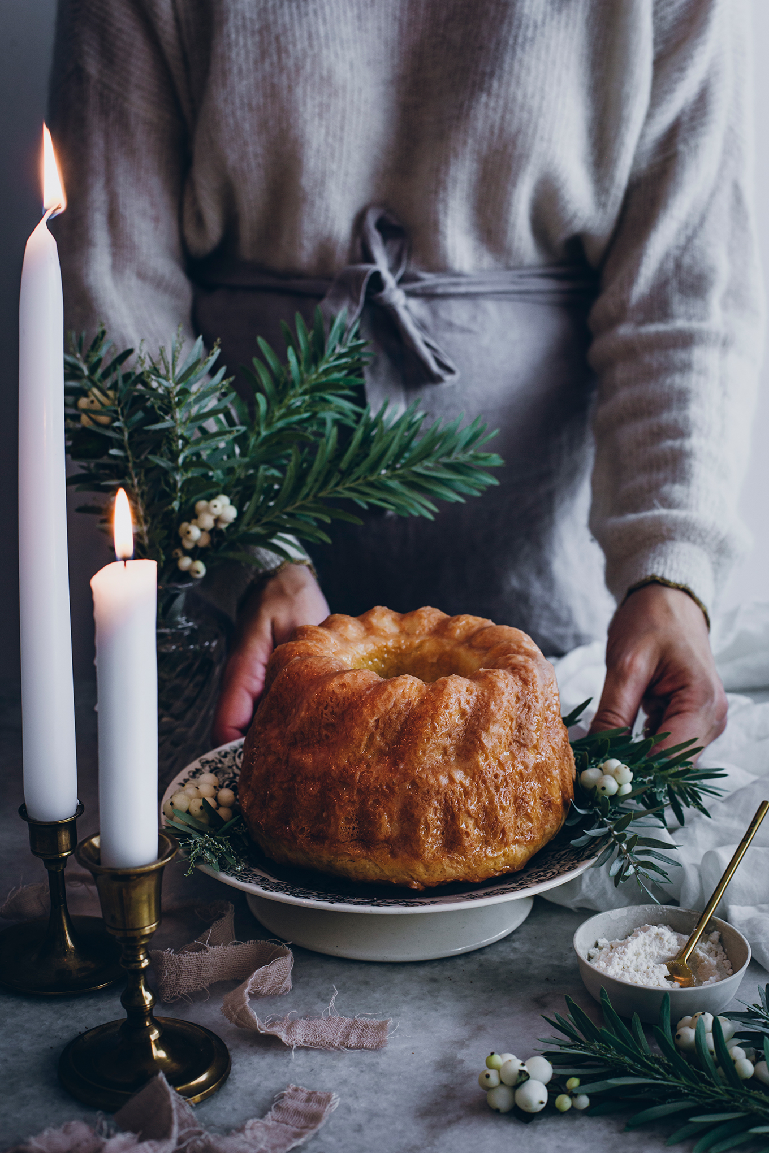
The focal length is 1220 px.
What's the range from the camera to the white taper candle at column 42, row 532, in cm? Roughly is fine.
Its depth is about 62 cm.
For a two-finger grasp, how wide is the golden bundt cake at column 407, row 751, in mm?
Around 188 mm, I'd say.
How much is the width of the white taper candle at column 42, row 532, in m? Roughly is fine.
I'd estimate 0.02 m.
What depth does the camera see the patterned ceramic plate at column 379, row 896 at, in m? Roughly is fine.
It's roughly 0.69 m from the lens.
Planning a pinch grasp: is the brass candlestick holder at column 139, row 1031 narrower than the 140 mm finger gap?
yes
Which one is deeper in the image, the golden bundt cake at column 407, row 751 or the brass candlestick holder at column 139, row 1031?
The golden bundt cake, I'd say.
